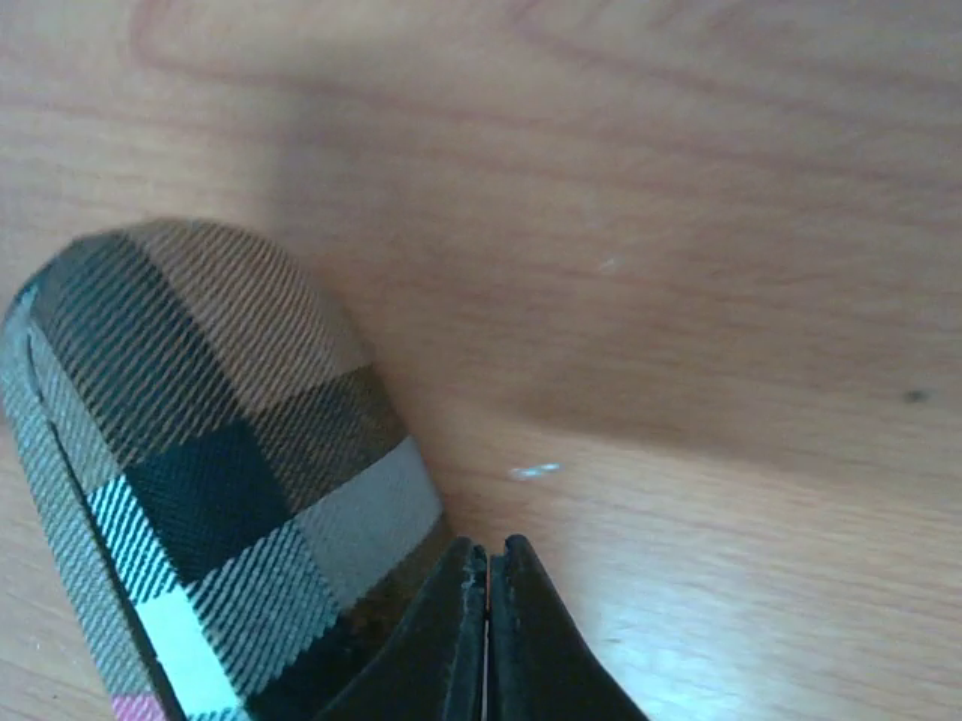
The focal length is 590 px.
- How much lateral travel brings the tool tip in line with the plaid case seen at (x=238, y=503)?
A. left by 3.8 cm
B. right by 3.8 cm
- A. left by 3.8 cm
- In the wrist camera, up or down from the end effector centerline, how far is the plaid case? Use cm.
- up by 1.2 cm
